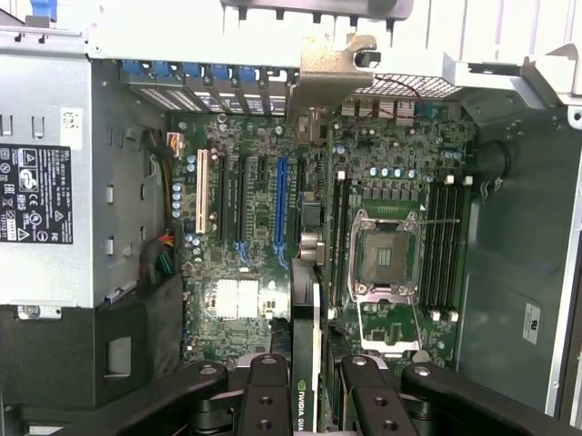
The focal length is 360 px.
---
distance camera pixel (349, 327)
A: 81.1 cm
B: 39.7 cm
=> B: 39.7 cm
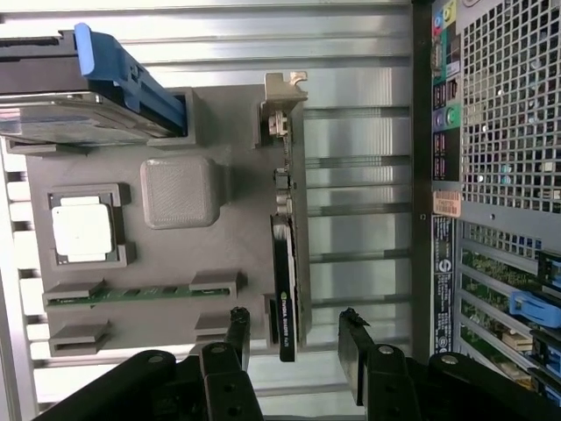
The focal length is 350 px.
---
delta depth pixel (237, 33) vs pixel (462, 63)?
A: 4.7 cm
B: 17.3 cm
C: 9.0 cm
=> A: 4.7 cm
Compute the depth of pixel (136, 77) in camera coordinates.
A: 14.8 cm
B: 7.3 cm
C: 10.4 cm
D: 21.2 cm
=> A: 14.8 cm
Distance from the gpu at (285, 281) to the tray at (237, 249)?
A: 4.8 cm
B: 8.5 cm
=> B: 8.5 cm
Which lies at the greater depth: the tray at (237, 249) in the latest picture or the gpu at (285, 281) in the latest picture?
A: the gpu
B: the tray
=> B: the tray
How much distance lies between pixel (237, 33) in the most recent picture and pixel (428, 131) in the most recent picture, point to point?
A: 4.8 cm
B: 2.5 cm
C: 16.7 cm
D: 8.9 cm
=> C: 16.7 cm
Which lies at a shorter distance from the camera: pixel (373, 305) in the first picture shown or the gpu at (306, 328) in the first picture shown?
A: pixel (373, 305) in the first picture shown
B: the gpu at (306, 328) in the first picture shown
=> B: the gpu at (306, 328) in the first picture shown
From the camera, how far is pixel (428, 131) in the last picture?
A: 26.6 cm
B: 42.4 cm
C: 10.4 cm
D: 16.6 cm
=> A: 26.6 cm
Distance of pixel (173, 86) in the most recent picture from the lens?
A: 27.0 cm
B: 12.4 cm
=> A: 27.0 cm
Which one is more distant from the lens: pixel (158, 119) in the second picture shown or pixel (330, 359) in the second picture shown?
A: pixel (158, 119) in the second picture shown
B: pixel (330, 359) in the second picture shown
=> B: pixel (330, 359) in the second picture shown
